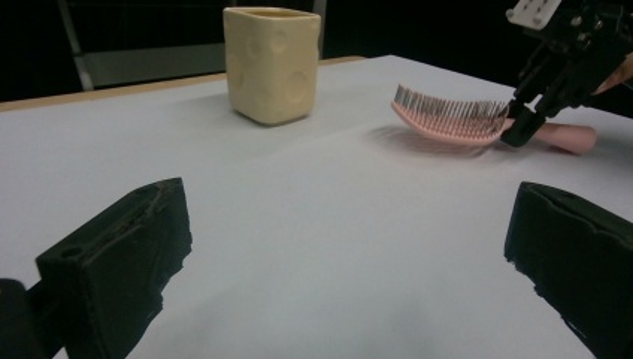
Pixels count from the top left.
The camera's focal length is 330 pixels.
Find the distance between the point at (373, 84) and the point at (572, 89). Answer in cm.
28.8
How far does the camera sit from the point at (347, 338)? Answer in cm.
15.9
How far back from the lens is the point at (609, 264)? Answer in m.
0.063
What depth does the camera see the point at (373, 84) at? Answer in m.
0.536
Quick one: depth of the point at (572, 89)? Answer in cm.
29.6
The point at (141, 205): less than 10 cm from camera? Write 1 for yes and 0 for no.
1
